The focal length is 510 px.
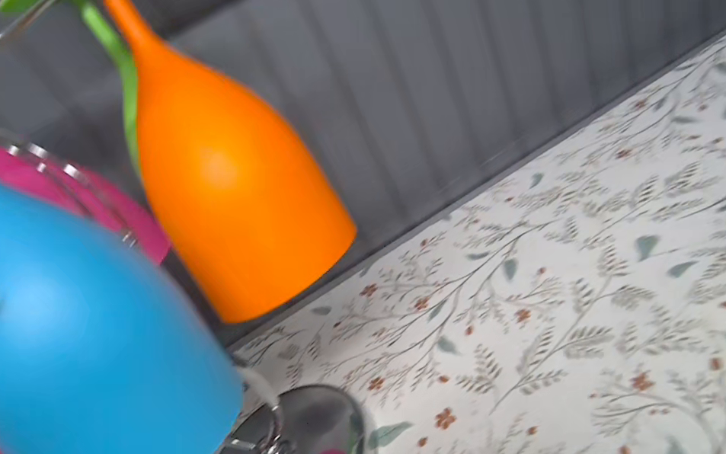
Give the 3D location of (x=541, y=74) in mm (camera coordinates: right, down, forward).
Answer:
(215, -168, 609)

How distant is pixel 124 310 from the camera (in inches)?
7.34

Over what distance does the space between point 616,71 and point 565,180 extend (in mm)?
198

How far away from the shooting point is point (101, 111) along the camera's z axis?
511 mm

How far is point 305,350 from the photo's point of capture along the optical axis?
1.715 feet

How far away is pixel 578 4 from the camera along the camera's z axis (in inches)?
23.16

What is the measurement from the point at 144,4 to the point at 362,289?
1.027ft

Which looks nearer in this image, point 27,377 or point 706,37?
point 27,377

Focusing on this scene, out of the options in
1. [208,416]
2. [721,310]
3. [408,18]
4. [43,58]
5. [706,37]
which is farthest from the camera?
[706,37]

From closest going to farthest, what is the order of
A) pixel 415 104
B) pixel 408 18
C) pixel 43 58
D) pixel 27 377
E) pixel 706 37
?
pixel 27 377 → pixel 43 58 → pixel 408 18 → pixel 415 104 → pixel 706 37

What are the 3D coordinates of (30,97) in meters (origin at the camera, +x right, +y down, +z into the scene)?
(-0.283, -0.101, 0.494)

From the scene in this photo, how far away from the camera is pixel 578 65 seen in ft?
2.024

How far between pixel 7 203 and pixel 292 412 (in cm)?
29.9

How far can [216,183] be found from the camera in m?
0.227

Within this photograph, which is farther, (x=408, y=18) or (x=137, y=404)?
(x=408, y=18)

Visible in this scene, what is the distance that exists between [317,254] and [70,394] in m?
0.108

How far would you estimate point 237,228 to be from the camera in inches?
9.00

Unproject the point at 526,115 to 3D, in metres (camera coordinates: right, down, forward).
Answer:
(0.204, -0.126, 0.625)

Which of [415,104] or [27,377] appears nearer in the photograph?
[27,377]

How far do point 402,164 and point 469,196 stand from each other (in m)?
0.088

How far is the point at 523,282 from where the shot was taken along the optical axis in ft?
1.468

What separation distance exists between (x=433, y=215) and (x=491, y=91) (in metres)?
0.154

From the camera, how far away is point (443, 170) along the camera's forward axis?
2.043 feet
